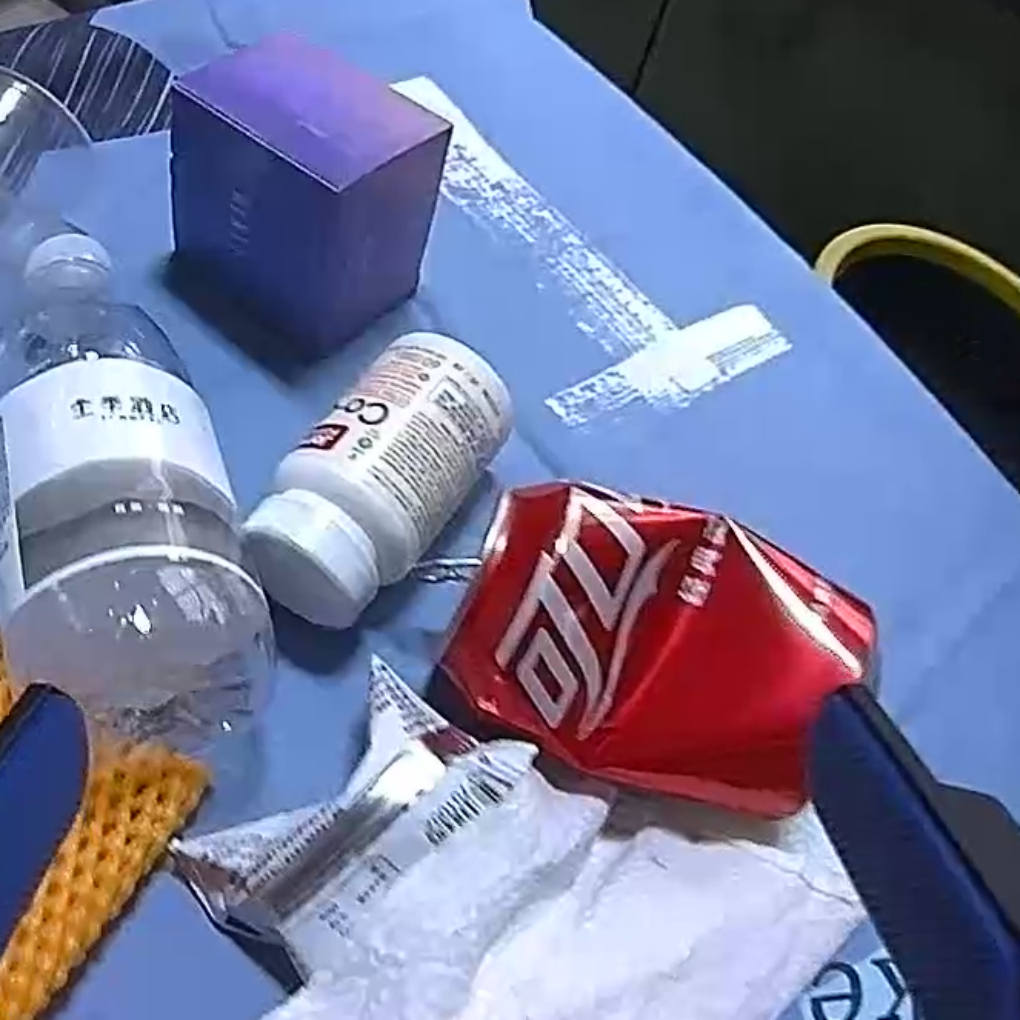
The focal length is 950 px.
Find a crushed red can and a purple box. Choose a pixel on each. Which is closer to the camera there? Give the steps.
Crushed red can: at (643, 650), depth ≈ 22.9 cm
Purple box: at (314, 191), depth ≈ 27.4 cm
Depths: 22.9 < 27.4
Closer: crushed red can
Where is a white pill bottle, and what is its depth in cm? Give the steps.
Location: (385, 457)
Edge pixels: (316, 424), (438, 535)
Apparent size = √((438 - 316)² + (535 - 424)²) = 165 px
True size ≈ 4.6 cm
Depth = focal length × true size / apparent size = 950 × 4.6 / 165 = 26.5 cm
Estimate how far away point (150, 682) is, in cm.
20.4
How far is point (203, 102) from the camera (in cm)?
28.1
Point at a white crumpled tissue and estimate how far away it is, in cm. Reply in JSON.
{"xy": [531, 991], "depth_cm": 18.9}
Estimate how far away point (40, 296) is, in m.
0.298
